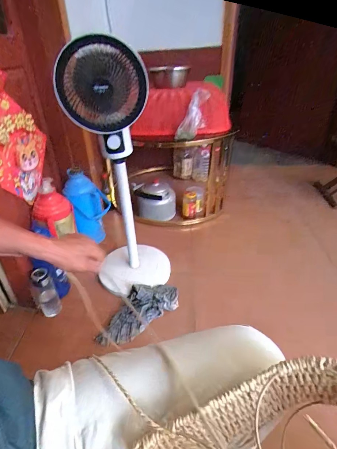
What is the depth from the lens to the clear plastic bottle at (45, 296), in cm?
95.3
